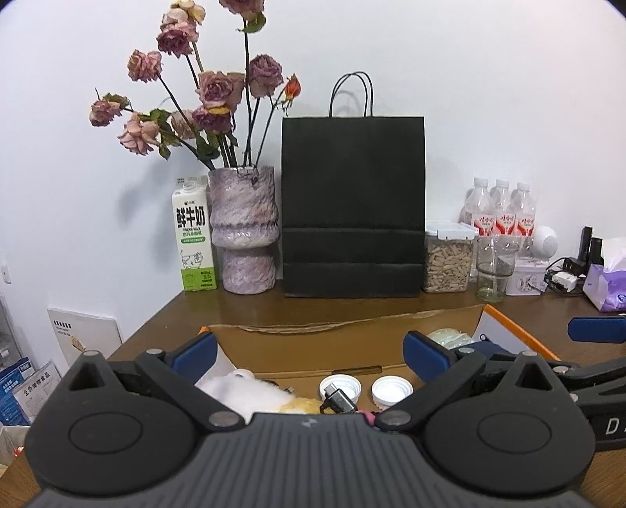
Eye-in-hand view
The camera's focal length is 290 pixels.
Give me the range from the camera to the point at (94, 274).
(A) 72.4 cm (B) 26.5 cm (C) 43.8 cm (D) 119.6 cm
A
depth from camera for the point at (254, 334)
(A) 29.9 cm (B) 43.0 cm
A
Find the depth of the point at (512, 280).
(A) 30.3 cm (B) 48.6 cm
B
